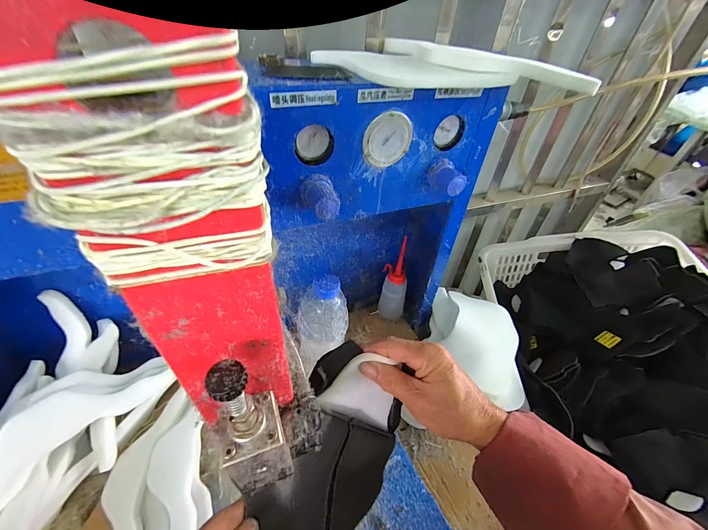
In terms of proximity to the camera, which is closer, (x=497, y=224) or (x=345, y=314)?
(x=345, y=314)

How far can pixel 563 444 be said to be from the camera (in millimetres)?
261

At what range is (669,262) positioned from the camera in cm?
64.6

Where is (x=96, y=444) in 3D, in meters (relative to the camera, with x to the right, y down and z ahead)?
(-0.331, 0.230, 0.401)

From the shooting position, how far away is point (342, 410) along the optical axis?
31.0 centimetres

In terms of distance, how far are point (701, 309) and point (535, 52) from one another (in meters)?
0.527

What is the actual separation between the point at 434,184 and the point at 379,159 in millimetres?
93

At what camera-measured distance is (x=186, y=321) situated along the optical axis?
0.140 m

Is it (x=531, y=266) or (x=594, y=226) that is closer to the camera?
(x=531, y=266)

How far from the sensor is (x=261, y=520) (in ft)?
0.884

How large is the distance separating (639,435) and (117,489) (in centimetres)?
76.3

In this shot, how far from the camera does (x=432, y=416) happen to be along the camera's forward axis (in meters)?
0.276

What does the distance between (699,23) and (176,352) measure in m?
0.968

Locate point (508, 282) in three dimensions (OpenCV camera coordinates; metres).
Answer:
(0.389, 0.042, 0.794)

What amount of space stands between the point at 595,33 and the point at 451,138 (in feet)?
1.252

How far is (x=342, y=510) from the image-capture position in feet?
0.930

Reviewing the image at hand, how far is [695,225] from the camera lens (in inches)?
65.76

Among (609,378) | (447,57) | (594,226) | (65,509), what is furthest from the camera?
(594,226)

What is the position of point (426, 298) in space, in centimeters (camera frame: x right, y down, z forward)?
(13.3, 6.0, 58.1)

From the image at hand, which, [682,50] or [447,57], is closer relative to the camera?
[447,57]

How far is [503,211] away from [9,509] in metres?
0.928

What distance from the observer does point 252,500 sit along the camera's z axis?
0.898ft

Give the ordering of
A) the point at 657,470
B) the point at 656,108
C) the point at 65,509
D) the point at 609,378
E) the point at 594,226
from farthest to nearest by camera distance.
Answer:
the point at 594,226 → the point at 656,108 → the point at 609,378 → the point at 657,470 → the point at 65,509
